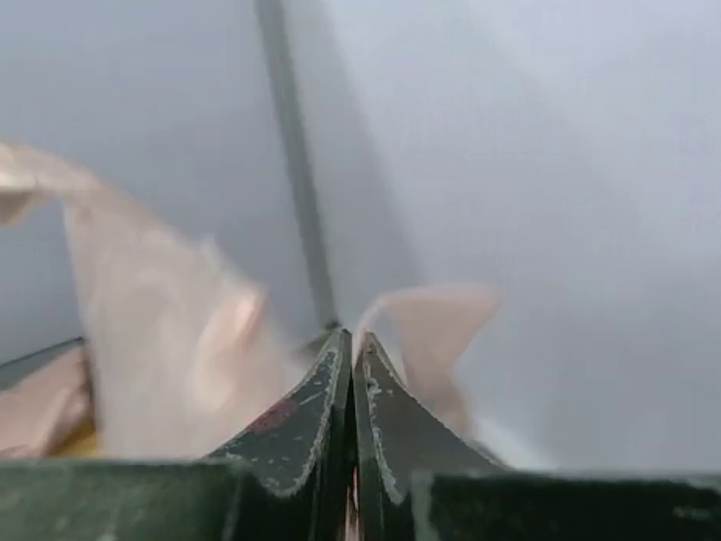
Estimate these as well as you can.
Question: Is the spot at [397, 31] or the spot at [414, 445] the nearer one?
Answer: The spot at [414, 445]

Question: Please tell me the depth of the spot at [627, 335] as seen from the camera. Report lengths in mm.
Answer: 627 mm

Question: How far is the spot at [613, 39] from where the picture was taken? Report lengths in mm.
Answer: 509 mm

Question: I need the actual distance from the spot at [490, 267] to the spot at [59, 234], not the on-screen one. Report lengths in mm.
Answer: 595 mm

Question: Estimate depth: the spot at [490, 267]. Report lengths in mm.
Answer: 755 mm

